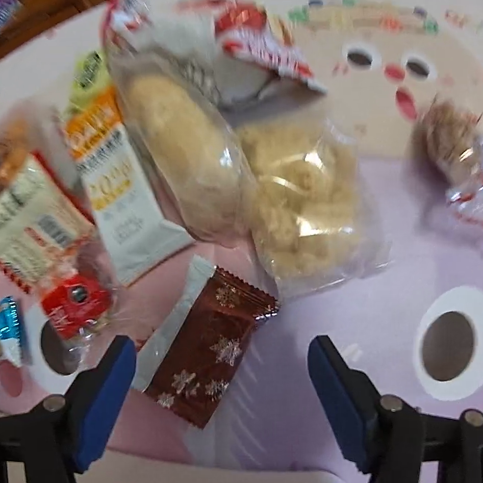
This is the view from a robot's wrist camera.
> How far does the brown packet @ [190, 359] lie from the point of view of this shot? Reply in plain English.
15.1 cm from the camera.
> Measure the width of the brown packet @ [190, 359] from the image. Reply in plain English.
Looks like 4.4 cm.
